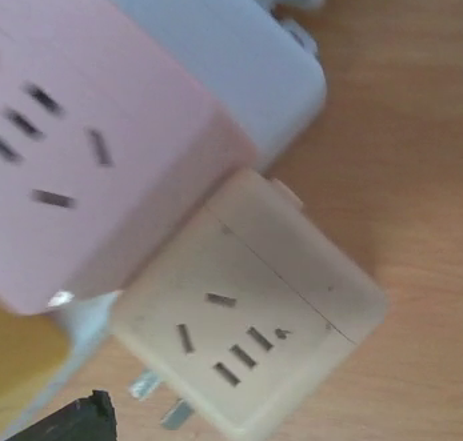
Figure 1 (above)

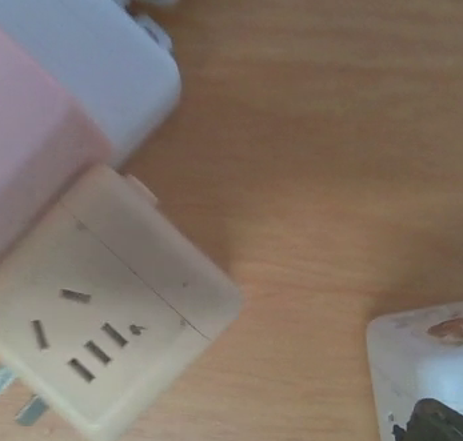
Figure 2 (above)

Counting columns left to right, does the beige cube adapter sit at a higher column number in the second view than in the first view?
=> no
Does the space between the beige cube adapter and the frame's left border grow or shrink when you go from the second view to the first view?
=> grow
